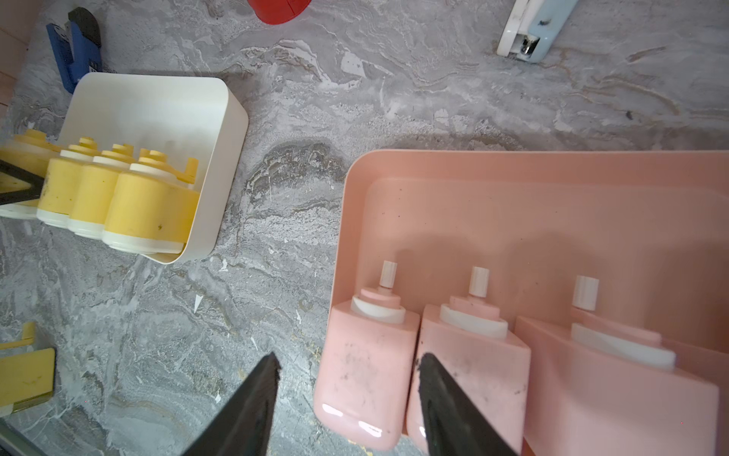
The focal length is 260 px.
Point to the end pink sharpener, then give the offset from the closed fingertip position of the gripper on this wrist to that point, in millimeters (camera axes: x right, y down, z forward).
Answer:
[366, 375], offset (9, 27, 46)

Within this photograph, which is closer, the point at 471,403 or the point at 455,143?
the point at 471,403

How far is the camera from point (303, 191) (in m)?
0.263

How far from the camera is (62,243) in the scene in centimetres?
37.0

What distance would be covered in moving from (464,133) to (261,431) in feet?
0.777

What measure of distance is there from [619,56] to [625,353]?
0.700ft

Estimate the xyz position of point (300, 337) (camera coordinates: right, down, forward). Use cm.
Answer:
(-4.7, 9.9, 24.2)

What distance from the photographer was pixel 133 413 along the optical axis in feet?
0.936

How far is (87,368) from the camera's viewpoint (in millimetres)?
317

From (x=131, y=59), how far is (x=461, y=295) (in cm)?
53.7

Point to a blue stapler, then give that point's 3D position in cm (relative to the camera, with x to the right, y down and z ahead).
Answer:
[75,51], at (-41.6, -24.5, 38.5)

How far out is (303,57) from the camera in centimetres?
28.8

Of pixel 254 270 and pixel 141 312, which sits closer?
pixel 254 270

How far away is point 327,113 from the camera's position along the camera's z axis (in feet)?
0.881

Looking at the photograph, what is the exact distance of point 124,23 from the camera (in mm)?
403

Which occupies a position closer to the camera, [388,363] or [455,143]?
[388,363]

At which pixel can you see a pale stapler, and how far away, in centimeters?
(532, 31), 19.4 centimeters

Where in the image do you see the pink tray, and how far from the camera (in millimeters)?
(513, 178), 200 millimeters

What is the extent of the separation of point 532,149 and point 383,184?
12.4 cm

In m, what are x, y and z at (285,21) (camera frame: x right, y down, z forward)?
(-0.076, -0.225, 0.303)

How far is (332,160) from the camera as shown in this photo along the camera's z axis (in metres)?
0.259
